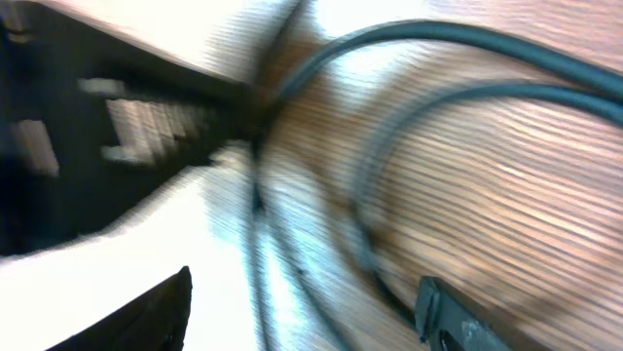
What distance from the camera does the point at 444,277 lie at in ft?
0.366

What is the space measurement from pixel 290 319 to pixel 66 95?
0.124 m

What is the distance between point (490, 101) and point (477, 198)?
32 mm

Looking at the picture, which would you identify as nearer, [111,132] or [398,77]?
[111,132]

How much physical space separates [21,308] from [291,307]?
1.224ft

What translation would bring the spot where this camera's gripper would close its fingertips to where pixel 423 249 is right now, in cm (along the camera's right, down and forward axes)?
(4.2, -0.8, 2.0)

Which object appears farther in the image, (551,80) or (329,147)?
(329,147)

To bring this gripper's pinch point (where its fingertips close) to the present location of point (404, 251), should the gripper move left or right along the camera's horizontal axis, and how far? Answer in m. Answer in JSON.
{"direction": "right", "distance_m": 0.036}

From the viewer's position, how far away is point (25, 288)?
0.335 metres

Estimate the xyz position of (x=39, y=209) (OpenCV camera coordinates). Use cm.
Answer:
(-7.2, 0.9, 8.3)

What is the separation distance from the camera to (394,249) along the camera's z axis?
0.120 metres

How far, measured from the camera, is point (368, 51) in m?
0.122

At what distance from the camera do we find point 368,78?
0.402 feet

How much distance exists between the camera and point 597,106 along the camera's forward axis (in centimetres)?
8.8

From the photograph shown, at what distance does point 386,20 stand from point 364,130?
4.1 cm

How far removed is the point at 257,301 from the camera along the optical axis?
0.159 m

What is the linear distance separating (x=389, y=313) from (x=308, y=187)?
2.38 inches

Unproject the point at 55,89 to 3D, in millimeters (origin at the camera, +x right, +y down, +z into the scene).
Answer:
(-69, -23, 85)

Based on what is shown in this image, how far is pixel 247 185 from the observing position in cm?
15.8

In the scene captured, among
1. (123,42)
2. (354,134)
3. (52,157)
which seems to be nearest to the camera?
(52,157)

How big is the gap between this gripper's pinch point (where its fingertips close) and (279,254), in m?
0.057

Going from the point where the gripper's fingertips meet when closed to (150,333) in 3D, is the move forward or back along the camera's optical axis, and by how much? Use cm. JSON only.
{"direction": "back", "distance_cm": 2.4}

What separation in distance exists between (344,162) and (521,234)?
0.066 metres

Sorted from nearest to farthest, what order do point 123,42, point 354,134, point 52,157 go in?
point 52,157, point 123,42, point 354,134

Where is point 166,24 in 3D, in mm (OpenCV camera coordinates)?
(-84, -89, 187)

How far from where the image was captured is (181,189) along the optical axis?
0.186 meters
